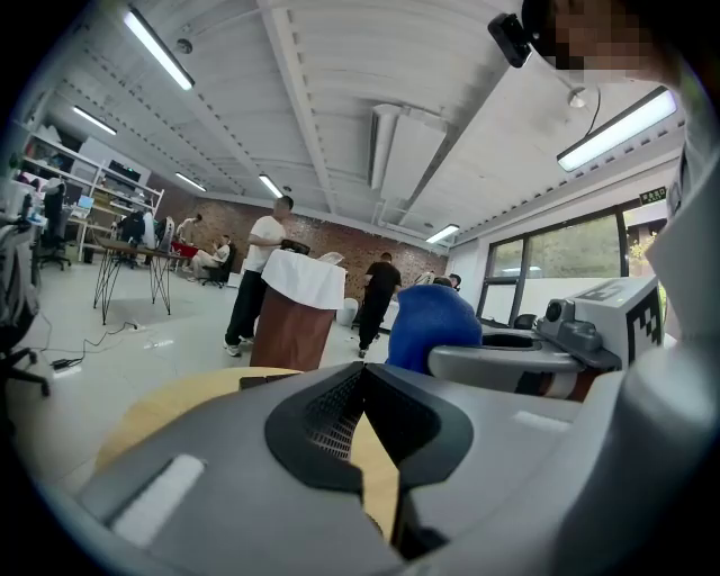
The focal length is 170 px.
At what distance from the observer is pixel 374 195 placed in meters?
3.370

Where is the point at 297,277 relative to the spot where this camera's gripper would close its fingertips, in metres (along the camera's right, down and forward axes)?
(-0.319, -0.076, 0.673)

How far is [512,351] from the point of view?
3.17 inches

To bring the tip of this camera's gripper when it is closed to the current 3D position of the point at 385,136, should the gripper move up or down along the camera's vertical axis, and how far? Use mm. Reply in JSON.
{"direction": "up", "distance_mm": 1631}

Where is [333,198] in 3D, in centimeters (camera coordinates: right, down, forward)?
(-69.6, -201.5, 382.6)

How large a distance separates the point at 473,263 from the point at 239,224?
20.713 feet

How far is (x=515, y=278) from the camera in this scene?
2.333 metres

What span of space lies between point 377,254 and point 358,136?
9.467 ft

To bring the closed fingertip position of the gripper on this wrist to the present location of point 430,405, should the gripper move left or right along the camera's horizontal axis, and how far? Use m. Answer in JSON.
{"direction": "right", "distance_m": 0.019}

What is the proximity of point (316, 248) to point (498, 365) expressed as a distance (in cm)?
452.8

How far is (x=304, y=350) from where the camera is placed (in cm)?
87.8

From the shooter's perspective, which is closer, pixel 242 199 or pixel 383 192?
pixel 383 192

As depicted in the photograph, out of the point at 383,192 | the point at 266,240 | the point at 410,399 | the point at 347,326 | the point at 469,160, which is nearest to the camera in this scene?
the point at 410,399

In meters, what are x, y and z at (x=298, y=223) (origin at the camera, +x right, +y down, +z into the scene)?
(-1.766, -1.628, 4.407)

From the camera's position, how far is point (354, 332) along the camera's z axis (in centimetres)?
358.5

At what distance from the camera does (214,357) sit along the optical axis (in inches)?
48.24

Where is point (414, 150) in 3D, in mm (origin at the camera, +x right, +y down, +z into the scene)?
(581, -1474, 1573)

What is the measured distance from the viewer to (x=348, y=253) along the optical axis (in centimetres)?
437.9

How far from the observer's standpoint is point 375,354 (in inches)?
115.79

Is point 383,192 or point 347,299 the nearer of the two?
point 383,192

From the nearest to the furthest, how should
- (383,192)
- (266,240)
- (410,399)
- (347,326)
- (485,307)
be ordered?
(410,399), (266,240), (383,192), (485,307), (347,326)

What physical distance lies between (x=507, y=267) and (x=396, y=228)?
271.6 centimetres

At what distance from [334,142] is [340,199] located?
1.760 metres

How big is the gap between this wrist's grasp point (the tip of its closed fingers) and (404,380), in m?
0.038

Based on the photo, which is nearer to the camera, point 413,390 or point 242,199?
point 413,390

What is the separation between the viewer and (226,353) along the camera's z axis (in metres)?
1.368

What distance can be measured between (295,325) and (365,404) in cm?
84.2
